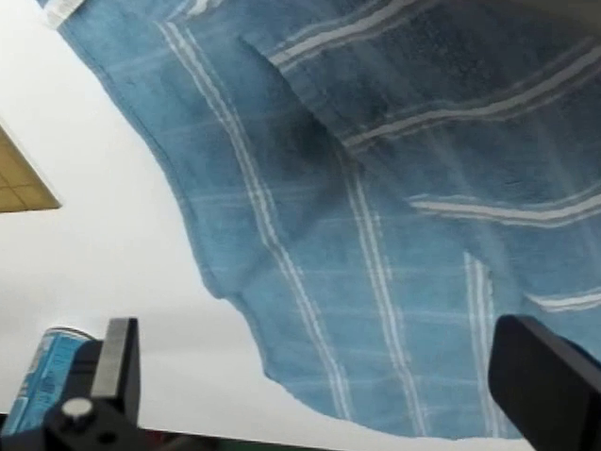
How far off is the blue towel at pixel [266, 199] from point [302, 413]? Roughly 34 cm in a straight line.
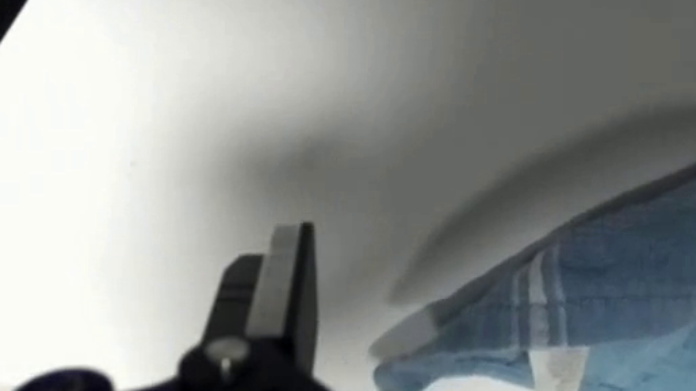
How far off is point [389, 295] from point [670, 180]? Roughly 9 cm in a straight line.
